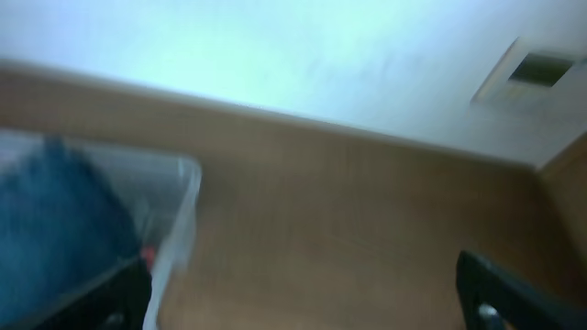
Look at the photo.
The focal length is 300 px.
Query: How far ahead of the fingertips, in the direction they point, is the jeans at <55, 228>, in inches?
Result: Something like 6.8 inches.
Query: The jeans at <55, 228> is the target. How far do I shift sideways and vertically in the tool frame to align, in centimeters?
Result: Move the gripper 24.1 centimeters to the left and 11.4 centimeters down.
